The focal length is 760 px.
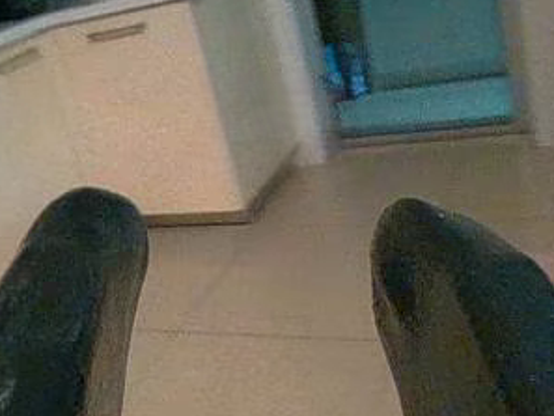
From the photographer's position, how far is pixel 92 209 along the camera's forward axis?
82mm

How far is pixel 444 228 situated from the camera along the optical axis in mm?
91

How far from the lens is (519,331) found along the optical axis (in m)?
0.07

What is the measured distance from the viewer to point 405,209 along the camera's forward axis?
10.7 centimetres

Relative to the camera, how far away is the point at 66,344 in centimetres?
6.5

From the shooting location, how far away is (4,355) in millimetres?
63

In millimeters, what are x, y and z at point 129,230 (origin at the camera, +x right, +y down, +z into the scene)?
(-17, 3, 84)

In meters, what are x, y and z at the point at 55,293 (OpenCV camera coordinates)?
(-0.020, 0.008, 0.069)

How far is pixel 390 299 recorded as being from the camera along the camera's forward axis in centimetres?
9.6

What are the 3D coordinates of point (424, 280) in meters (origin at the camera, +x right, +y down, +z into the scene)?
(0.016, 0.008, 0.085)

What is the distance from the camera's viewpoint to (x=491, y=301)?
0.07 m

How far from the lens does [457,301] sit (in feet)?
0.26

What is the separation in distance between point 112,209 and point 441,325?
0.04m
